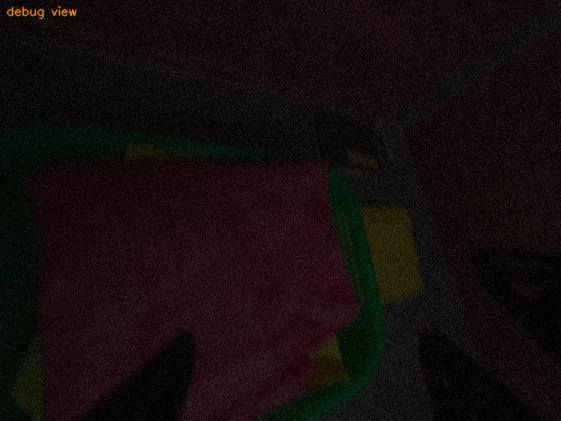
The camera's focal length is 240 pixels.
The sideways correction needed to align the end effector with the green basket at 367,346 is 7 centimeters to the right.
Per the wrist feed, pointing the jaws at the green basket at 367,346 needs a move down.
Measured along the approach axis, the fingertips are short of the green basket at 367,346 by 13 centimeters.
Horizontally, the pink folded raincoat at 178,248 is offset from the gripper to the left.
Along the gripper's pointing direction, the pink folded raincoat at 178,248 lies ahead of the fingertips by 9 centimeters.
